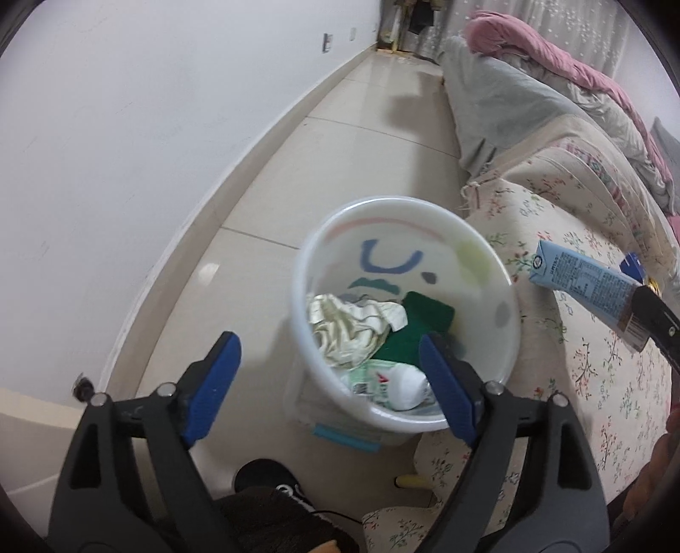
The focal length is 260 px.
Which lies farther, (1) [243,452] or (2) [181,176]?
(2) [181,176]

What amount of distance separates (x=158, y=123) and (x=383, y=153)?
67.1 cm

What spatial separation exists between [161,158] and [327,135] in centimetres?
60.2

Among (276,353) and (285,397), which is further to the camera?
(276,353)

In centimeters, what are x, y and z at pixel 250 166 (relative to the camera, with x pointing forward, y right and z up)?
(61.2, -20.2, 25.8)

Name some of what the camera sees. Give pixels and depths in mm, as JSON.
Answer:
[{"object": "white wall", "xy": [127, 127], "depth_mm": 237}, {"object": "white bottle", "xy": [395, 383], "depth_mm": 208}, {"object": "crumpled paper wad", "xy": [348, 325], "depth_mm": 234}, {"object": "dark shoe", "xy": [264, 471], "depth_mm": 304}, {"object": "white trash bin", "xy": [476, 238], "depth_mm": 210}]

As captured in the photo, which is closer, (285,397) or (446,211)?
(446,211)

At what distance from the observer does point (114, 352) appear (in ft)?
1.013

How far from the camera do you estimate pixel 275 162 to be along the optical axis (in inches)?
27.69

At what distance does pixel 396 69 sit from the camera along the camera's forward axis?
1447 millimetres

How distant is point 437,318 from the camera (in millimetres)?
251

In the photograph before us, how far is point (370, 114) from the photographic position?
928mm

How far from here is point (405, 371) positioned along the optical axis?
8.17 inches

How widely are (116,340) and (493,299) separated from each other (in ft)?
1.714

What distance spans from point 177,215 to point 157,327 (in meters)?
0.215

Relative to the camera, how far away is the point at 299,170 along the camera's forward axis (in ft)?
2.266

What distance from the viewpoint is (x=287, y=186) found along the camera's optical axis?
65.5 centimetres

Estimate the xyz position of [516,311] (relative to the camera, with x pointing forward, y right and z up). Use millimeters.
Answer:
(174, 155, -36)
